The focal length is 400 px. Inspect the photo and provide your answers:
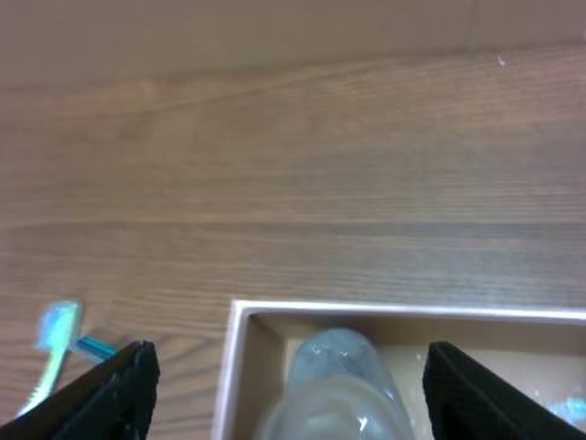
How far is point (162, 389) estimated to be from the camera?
27.1cm

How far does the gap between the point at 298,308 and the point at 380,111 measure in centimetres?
21.7

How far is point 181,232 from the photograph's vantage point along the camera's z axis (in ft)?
1.056

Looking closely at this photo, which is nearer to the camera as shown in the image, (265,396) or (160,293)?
(265,396)

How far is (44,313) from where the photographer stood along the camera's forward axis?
12.41 inches

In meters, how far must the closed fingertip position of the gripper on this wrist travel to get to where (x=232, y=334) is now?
0.085

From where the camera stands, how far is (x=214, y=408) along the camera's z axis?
0.259m

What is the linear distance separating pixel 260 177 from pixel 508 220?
18.7cm

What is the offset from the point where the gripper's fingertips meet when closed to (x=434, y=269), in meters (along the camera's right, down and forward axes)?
(0.097, -0.001, 0.175)

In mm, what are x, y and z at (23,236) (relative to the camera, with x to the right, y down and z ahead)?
(-246, 15, 354)

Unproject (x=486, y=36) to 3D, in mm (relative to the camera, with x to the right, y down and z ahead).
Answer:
(158, -150, 324)

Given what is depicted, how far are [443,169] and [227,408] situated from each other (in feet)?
0.747

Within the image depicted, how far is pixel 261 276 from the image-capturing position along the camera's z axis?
0.958 ft

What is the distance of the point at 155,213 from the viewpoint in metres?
0.335

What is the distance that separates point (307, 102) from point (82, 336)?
0.267 metres

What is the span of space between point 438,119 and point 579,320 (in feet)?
0.668

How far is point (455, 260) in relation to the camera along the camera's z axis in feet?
0.883

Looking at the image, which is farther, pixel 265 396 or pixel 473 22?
pixel 473 22

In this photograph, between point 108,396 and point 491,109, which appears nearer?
point 108,396

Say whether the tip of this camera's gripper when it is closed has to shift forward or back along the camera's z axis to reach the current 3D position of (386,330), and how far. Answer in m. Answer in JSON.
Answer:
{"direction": "forward", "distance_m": 0.111}

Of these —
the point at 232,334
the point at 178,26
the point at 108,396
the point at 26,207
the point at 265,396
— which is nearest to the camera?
the point at 108,396

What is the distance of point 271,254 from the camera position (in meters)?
0.298

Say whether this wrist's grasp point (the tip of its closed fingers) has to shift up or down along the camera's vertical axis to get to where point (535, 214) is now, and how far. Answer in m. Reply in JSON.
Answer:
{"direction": "up", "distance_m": 0.038}

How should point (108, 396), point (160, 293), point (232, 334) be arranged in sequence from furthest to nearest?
1. point (160, 293)
2. point (232, 334)
3. point (108, 396)

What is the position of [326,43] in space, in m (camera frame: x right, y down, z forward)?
(0.029, -0.155, 0.346)

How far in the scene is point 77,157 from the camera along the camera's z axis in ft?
1.256

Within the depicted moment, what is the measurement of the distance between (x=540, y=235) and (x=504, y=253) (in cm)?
2.7
